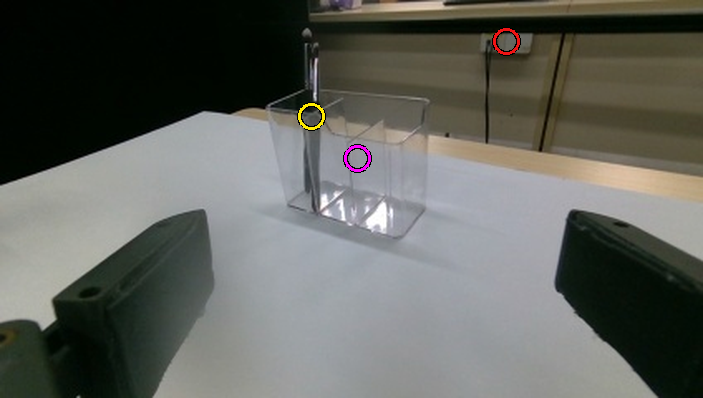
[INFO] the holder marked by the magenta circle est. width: 5 inches
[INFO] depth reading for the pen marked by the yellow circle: 11 inches
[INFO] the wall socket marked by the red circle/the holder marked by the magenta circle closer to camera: the holder
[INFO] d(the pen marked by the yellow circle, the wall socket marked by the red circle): 49 inches
